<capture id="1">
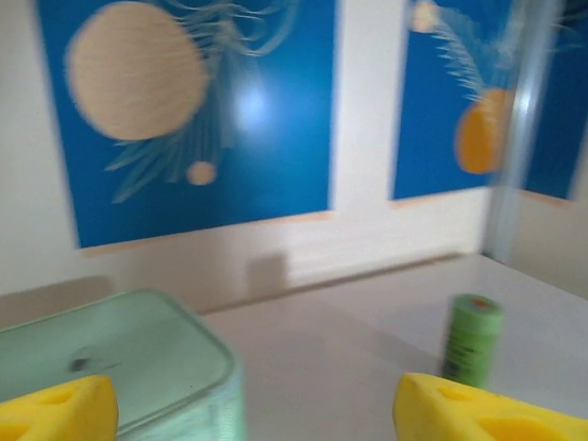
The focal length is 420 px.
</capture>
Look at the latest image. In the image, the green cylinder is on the right.
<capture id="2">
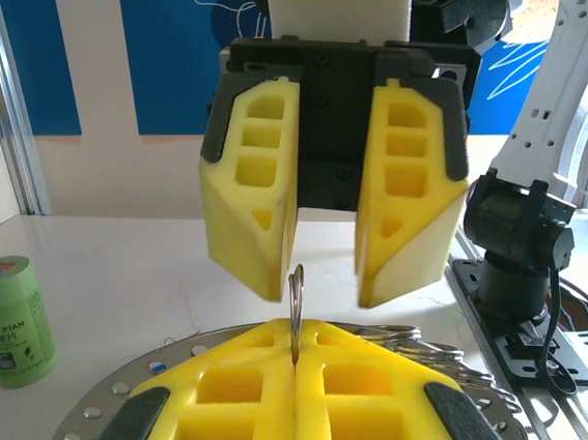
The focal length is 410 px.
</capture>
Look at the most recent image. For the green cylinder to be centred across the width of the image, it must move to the right.
